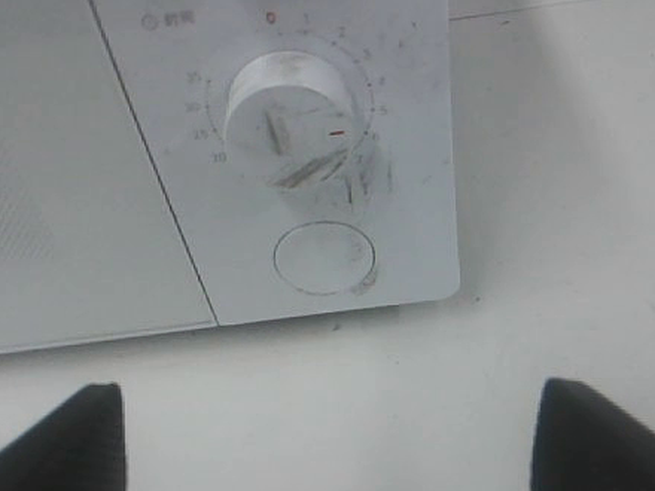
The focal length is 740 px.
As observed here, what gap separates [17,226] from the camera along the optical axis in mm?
251

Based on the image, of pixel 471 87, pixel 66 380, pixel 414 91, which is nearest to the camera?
pixel 414 91

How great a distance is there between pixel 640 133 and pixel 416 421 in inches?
7.67

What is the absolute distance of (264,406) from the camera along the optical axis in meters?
0.28

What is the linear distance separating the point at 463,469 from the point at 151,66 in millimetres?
161

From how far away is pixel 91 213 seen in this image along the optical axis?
0.25 metres

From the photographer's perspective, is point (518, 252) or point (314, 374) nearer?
point (314, 374)

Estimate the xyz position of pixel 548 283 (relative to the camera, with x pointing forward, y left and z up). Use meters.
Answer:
(0.299, -0.089, -0.015)

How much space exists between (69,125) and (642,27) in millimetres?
345

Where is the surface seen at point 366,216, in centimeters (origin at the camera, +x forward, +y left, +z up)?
(24.8, -1.3, 1.0)

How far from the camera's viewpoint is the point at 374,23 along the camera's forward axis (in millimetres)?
201

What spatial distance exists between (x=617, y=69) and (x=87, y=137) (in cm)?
29.8

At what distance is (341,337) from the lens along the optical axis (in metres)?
0.30

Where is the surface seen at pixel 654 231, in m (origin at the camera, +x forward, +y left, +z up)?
(0.312, -0.136, 0.006)

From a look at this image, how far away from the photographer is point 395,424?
263 millimetres

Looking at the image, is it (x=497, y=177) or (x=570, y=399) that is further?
(x=497, y=177)

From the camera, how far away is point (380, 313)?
11.88 inches

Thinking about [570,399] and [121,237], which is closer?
[570,399]

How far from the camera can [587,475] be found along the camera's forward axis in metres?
0.10

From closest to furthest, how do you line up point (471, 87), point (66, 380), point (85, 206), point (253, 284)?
point (85, 206), point (253, 284), point (66, 380), point (471, 87)

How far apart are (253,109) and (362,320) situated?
126 millimetres

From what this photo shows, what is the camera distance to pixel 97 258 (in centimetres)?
26.1

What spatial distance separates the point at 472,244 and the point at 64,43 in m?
0.19
